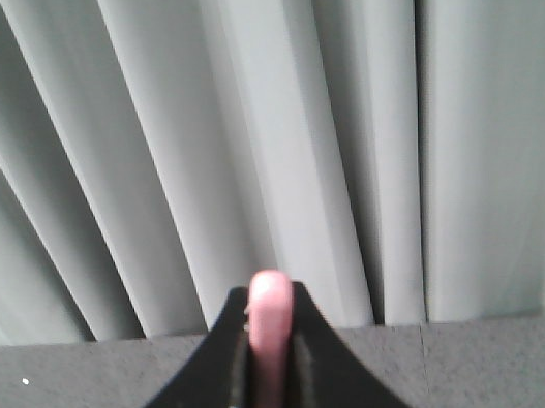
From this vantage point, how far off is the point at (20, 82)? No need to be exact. About 49 cm
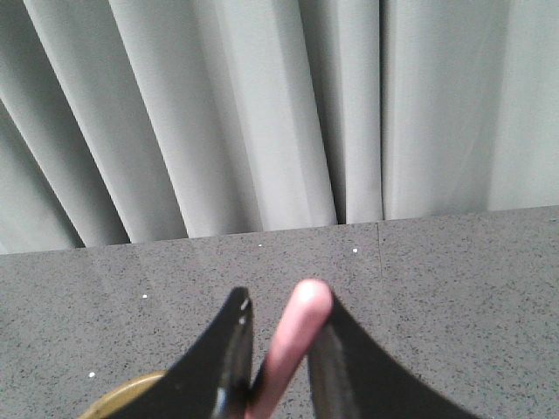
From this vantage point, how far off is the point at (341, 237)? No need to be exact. About 47 cm
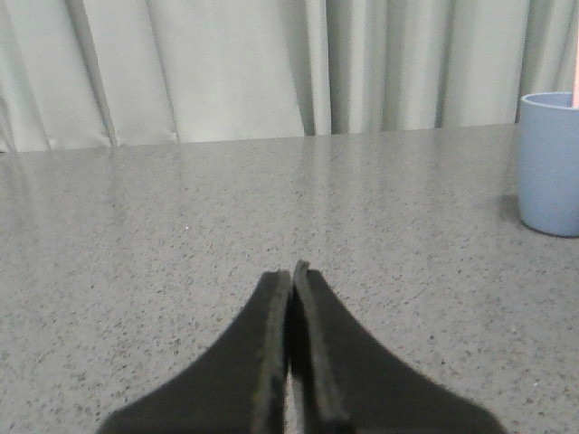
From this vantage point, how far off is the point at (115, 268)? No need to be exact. About 33 cm
